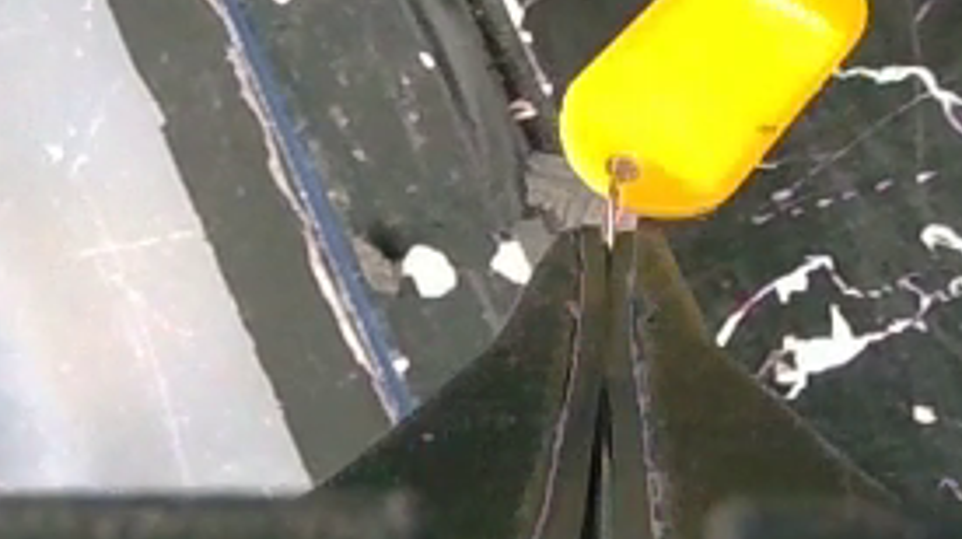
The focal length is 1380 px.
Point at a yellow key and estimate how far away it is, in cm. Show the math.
Position in the image: (704, 82)
Opposite edges: (648, 11), (780, 131)
Apparent size = sqrt((780 - 648)^2 + (131 - 11)^2) = 178 px
True size ≈ 2.0 cm
Depth = focal length * true size / apparent size = 1380 * 2.0 / 178 = 15.5 cm
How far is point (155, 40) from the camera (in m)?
0.368
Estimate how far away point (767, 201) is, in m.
0.237
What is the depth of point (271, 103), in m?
0.338
